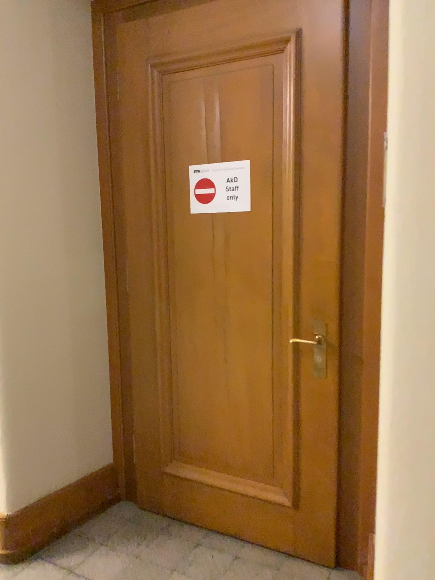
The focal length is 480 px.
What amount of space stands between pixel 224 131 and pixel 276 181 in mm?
326

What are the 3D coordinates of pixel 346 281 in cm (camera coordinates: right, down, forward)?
(52, -1, 190)

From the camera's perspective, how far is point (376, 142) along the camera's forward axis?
180 centimetres

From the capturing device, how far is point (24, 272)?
2113 mm

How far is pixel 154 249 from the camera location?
2.27 metres

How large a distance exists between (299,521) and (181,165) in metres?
1.66

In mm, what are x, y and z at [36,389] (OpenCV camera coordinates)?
(-828, 487, 2207)

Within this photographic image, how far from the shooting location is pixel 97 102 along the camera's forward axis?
92.1 inches

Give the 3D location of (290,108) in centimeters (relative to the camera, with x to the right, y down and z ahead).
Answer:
(29, -69, 189)

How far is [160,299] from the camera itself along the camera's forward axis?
90.2 inches

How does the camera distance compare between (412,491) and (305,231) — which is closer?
(412,491)

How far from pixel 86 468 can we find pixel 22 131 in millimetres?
1665

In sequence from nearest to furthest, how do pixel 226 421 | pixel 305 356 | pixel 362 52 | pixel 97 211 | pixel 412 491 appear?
pixel 412 491 < pixel 362 52 < pixel 305 356 < pixel 226 421 < pixel 97 211

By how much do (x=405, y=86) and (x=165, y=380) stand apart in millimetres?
1663

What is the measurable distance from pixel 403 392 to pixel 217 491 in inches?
52.1

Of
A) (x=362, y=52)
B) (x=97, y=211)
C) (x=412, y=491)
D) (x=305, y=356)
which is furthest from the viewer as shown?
(x=97, y=211)

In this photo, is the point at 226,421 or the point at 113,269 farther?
the point at 113,269

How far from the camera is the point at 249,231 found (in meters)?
2.05

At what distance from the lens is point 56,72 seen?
2.19 m

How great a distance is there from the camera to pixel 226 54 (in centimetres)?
199

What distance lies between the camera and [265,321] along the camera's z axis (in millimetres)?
2061

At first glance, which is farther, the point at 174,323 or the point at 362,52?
the point at 174,323

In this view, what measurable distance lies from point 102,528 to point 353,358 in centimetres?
150
